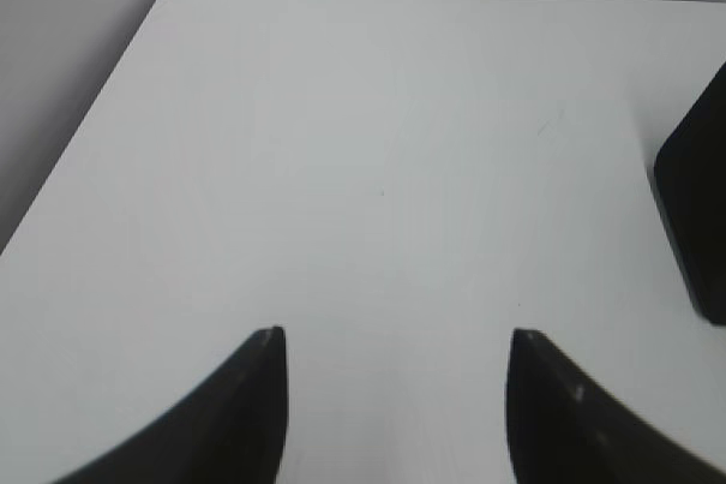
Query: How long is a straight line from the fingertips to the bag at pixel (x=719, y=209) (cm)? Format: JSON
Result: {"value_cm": 30.8}
